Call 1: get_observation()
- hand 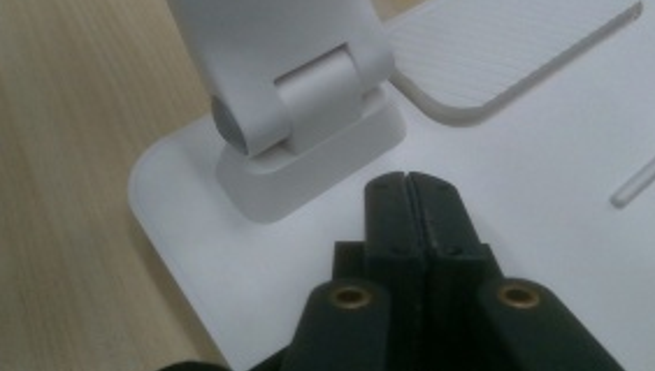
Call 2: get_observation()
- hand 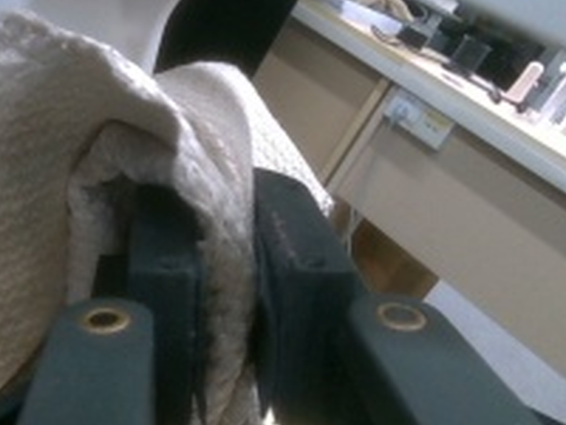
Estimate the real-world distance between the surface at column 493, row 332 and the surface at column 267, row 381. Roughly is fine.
Roughly 97 inches
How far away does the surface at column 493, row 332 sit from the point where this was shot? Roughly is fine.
Roughly 94 inches
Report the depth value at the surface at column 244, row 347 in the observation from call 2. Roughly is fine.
Roughly 3 inches
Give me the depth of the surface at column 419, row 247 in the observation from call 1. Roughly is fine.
Roughly 3 inches
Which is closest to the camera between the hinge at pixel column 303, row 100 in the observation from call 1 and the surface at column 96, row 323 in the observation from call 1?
The hinge at pixel column 303, row 100 in the observation from call 1
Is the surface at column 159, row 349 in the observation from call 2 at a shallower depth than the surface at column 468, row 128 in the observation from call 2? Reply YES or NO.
YES
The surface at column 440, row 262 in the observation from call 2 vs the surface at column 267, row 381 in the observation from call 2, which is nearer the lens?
The surface at column 267, row 381 in the observation from call 2
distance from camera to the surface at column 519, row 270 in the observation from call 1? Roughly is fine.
Roughly 4 inches
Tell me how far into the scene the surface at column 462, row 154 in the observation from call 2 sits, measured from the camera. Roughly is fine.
Roughly 64 inches
